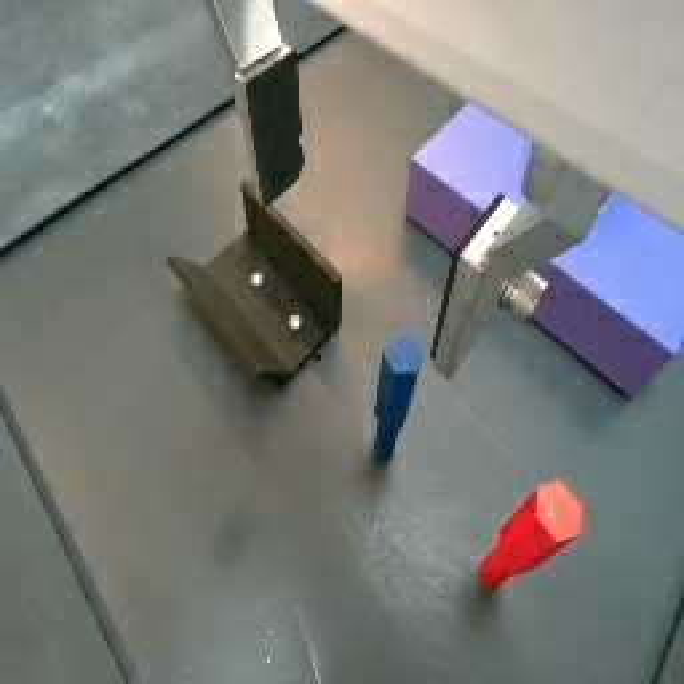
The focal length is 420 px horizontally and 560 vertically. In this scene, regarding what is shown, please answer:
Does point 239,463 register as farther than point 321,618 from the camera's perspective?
Yes

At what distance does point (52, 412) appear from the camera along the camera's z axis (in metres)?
0.326

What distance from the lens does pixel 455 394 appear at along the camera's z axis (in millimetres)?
334

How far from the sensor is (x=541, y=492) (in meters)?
0.197

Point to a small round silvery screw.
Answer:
(525, 289)

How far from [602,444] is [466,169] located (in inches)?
7.95

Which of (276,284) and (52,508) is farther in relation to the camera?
(276,284)

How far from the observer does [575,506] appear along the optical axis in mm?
194

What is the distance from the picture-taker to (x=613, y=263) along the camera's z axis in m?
0.322

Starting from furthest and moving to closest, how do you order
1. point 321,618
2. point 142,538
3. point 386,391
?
1. point 142,538
2. point 321,618
3. point 386,391

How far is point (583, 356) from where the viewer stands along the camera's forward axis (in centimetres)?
34.2

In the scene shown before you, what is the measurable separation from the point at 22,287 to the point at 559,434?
47.4cm

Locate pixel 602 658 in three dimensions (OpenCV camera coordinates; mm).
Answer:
(166, 147, 255)

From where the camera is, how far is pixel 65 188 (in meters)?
0.419

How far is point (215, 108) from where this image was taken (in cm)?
49.0

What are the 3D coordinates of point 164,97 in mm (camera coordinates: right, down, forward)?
(-190, -205, 462)

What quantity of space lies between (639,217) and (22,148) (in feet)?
1.845

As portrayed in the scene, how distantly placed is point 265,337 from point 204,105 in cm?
26.2
